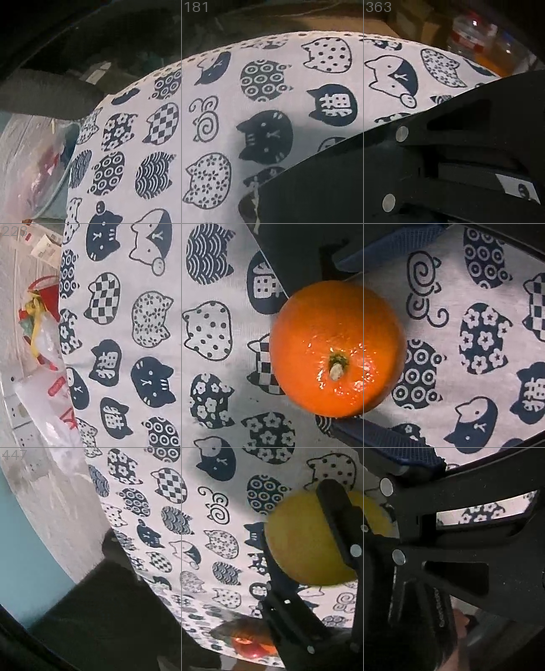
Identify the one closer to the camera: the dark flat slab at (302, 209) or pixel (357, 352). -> Pixel (357, 352)
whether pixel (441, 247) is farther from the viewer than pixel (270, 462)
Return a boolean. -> False
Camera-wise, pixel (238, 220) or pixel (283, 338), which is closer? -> Pixel (283, 338)
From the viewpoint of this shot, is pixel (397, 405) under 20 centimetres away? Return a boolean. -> True
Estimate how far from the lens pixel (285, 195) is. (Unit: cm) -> 12.8 centimetres
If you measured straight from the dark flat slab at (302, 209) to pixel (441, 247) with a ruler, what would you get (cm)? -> 8.3 centimetres
